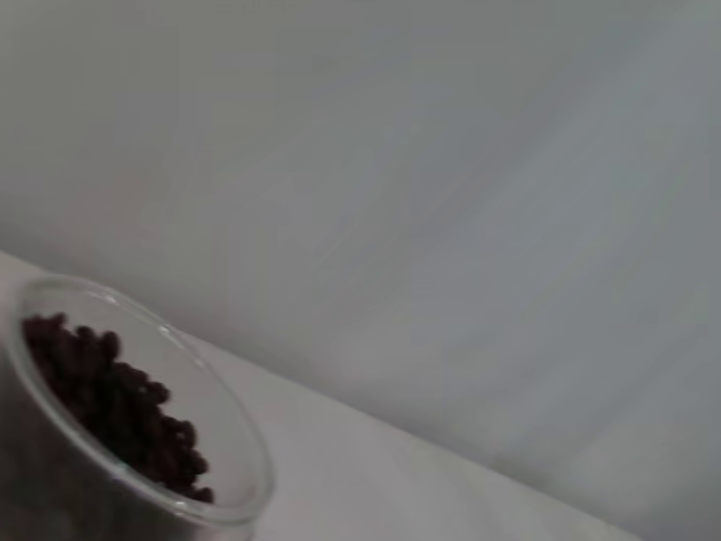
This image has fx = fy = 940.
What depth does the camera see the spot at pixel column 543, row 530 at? Looks like 72.0 cm.
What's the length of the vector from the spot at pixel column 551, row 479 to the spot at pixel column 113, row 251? That's roughly 47.7 cm.
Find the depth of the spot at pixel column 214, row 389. Estimated at 29.4 cm.
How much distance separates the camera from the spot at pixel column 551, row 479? Looks like 80.5 cm.
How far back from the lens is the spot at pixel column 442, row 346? 63.6 cm, roughly.
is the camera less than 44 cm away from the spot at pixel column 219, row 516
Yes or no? Yes.
